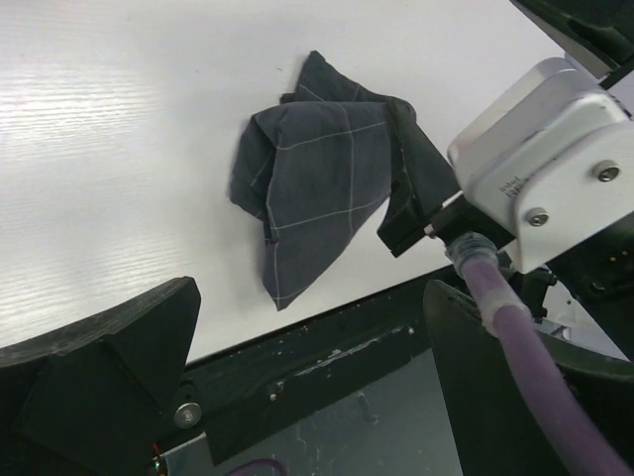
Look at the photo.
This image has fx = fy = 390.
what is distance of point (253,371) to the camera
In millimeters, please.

The camera is 473 mm from point (253,371).

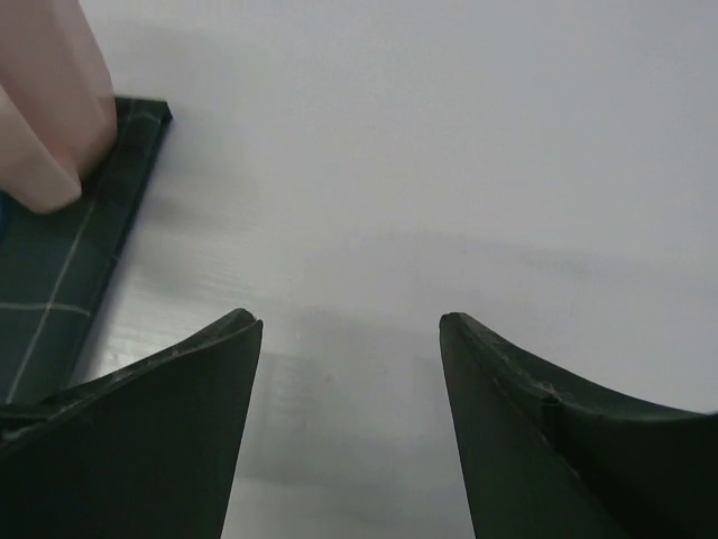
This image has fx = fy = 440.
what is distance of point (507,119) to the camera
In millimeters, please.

The camera is 256 mm from point (507,119).

